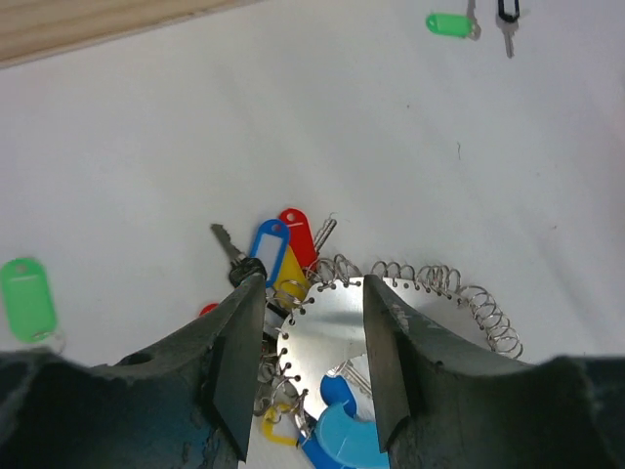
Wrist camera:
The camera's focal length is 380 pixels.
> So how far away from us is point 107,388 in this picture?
42 mm
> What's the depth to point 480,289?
300 mm
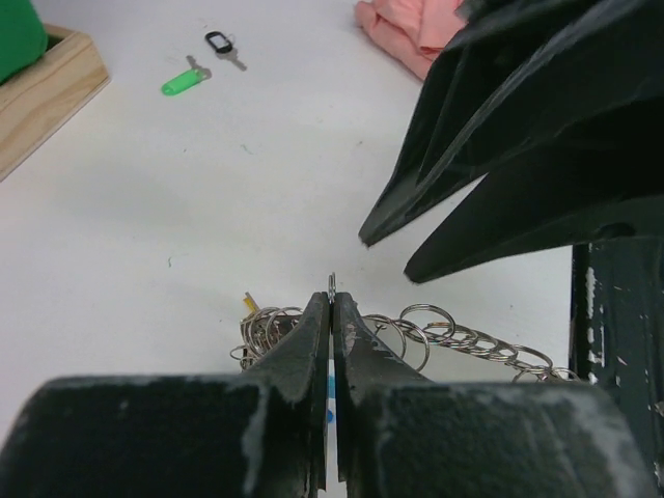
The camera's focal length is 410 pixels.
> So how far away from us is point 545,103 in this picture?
92 mm
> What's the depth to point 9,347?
274 mm
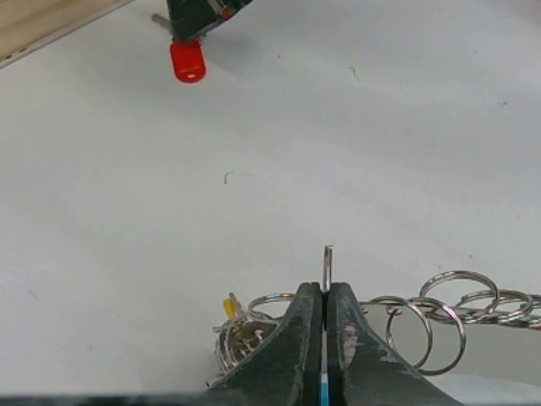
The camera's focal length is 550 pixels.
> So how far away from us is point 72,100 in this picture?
381 mm
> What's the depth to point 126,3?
452 mm
